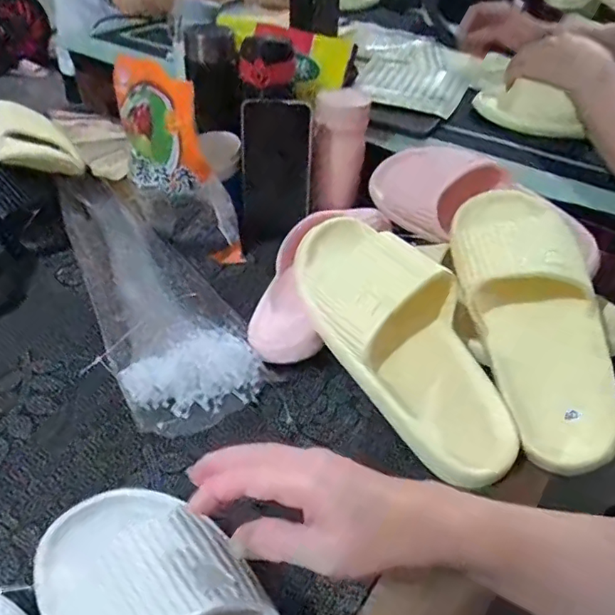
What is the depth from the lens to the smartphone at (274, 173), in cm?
63.4
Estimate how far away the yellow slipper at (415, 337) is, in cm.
44.9
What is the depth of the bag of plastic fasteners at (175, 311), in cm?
57.1
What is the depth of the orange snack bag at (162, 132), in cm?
58.1
